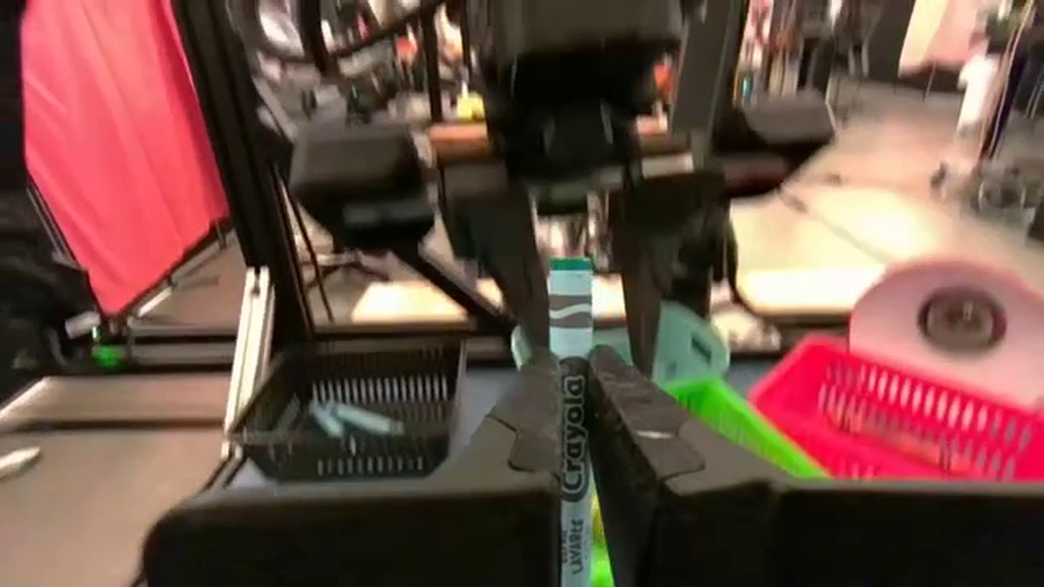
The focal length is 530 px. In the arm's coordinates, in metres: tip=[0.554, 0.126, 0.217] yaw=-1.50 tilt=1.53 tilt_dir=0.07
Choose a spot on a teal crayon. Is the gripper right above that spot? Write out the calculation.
Teal crayon: at (571, 279)
Spot straight below the gripper: (572, 381)
Error right in the picture ~ 0.001 m
Error up in the picture ~ 0.005 m
Picture right, in the arm's axes = (cos(yaw), sin(yaw)) = (cos(-1.50), sin(-1.50)) = (0.071, -0.997)
Picture up, in the arm's axes = (-sin(yaw), cos(yaw)) = (0.997, 0.071)
Move = error right * picture right + error up * picture up = 0.001 * (0.071, -0.997) + 0.005 * (0.997, 0.071) = (0.005, -0.001) m
Target = tip + move = (0.554, 0.126) + (0.005, -0.001) = (0.559, 0.125) m
Length of the move = sqrt(0.005**2 + (-0.001)**2) = 0.005 m
Lined up (within 0.02 m)? 0.005 < 0.02, so yes
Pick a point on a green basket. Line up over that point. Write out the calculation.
Green basket: at (708, 398)
Spot straight below the gripper: (572, 381)
Error right in the picture ~ 0.110 m
Error up in the picture ~ 0.216 m, after correcting for the viewing angle (in raw pixels, the point is below the landing spot)
Picture right, in the arm's axes = (cos(yaw), sin(yaw)) = (cos(-1.50), sin(-1.50)) = (0.071, -0.997)
Picture up, in the arm's axes = (-sin(yaw), cos(yaw)) = (0.997, 0.071)
Move = error right * picture right + error up * picture up = 0.110 * (0.071, -0.997) + 0.216 * (0.997, 0.071) = (0.223, -0.094) m
Target = tip + move = (0.554, 0.126) + (0.223, -0.094) = (0.777, 0.032) m
Length of the move = sqrt(0.223**2 + (-0.094)**2) = 0.242 m
Lined up to begin with (within 0.02 m)? 0.242 >= 0.02, so no
